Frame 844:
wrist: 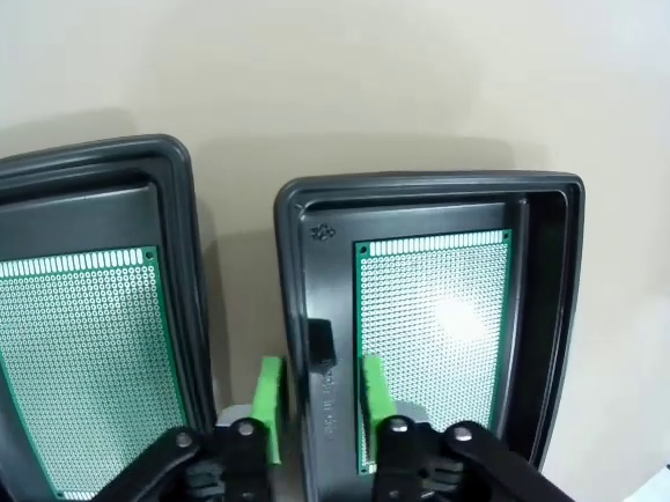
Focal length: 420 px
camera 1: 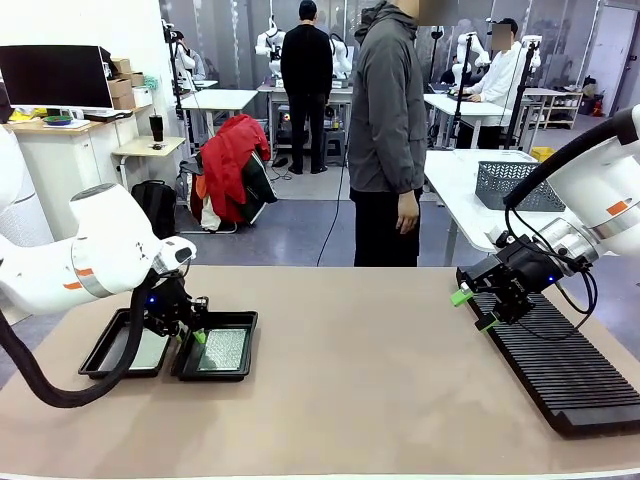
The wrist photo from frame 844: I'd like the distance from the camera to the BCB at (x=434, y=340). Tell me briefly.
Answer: Roughly 182 mm.
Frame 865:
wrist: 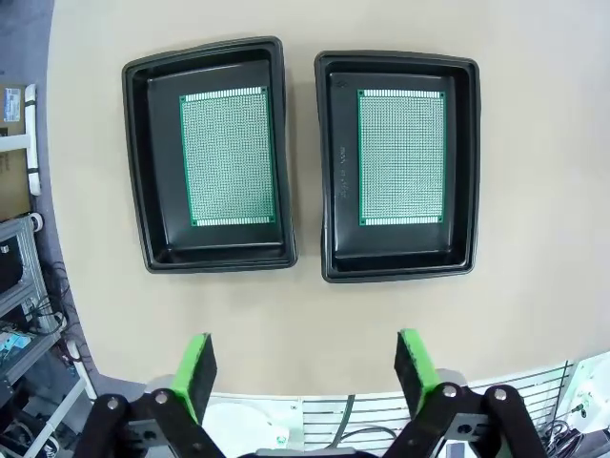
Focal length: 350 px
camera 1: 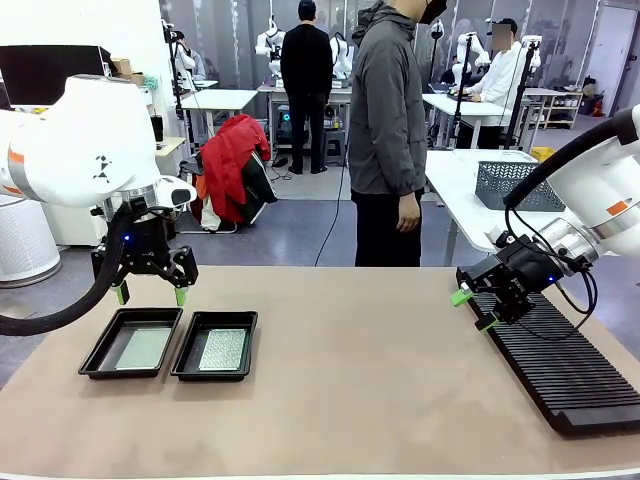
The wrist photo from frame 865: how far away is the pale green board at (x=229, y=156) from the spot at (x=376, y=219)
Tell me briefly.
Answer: Roughly 142 mm.
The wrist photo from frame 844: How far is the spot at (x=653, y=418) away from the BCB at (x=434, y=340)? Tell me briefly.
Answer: It comes to 320 mm.
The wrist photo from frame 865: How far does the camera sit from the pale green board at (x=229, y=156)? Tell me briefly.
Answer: It's roughly 292 mm from the lens.
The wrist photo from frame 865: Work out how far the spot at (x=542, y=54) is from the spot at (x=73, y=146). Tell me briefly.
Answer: roughly 491 mm
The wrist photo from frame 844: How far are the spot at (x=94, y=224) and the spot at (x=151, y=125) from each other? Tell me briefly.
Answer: I'd say 42 mm.
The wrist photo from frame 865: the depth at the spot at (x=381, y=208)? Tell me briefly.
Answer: Close to 303 mm.
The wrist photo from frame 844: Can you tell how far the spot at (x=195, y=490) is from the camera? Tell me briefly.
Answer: It's roughly 91 mm from the lens.
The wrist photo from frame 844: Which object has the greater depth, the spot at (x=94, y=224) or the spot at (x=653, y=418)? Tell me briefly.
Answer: My answer is the spot at (x=653, y=418).
